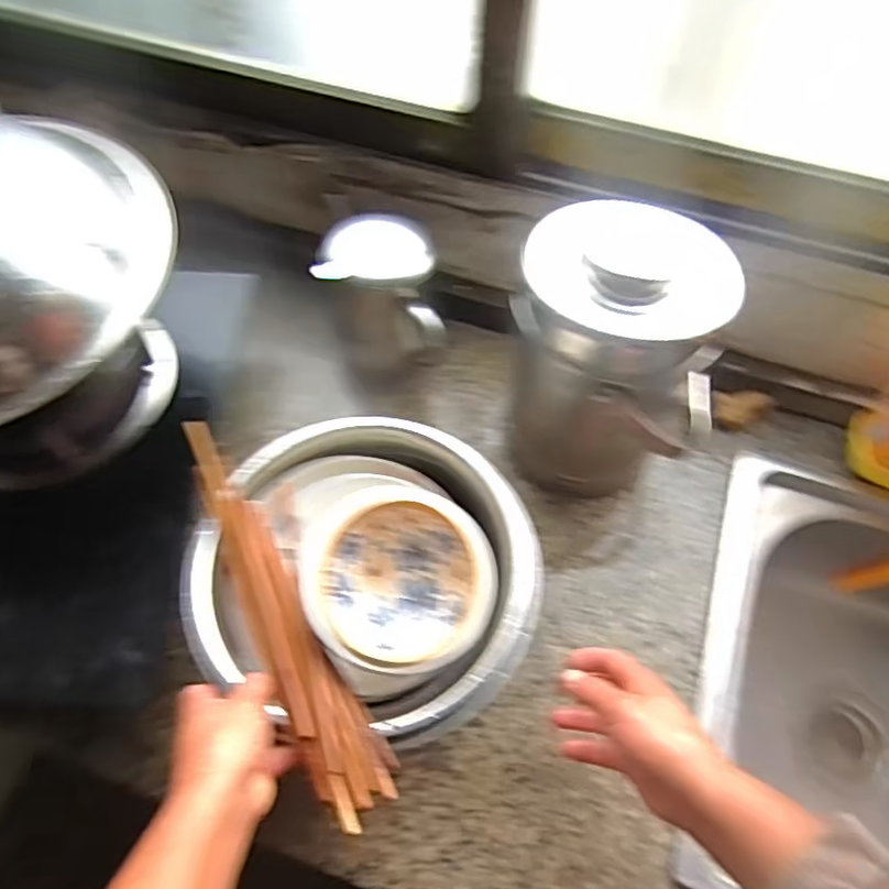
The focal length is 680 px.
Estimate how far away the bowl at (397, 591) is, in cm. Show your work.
Edge pixels: (297, 578), (497, 578)
Real size ≈ 14.8 cm
Size in pixels = 497 − 297 = 200 px
Distance from the camera = focal length × real size ÷ size in pixels = 680 × 14.8 ÷ 200 = 50.3 cm
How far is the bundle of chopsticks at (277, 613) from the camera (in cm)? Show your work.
Edge pixels: (183, 429), (372, 808)
Real size ≈ 31.0 cm
Size in pixels = √((372 − 183)² + (808 − 429)²) = 424 px
Distance from the camera = focal length × real size ÷ size in pixels = 680 × 31.0 ÷ 424 = 49.7 cm
